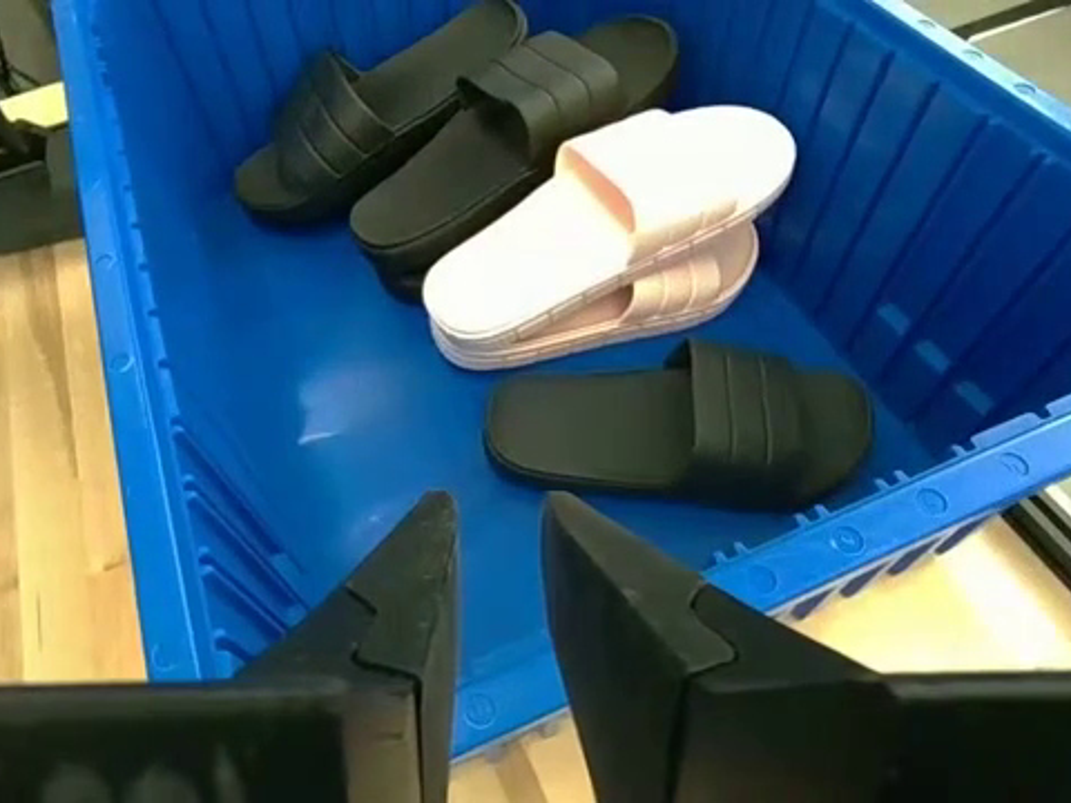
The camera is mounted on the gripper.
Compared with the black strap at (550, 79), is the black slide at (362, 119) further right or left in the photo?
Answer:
Left
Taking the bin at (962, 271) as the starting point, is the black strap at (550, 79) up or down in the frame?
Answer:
Up
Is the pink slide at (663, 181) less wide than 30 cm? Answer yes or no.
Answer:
Yes
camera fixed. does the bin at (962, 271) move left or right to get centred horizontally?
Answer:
Left
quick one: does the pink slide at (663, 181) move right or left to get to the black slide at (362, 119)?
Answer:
Left
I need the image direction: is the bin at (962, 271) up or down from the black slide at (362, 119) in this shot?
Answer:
Down
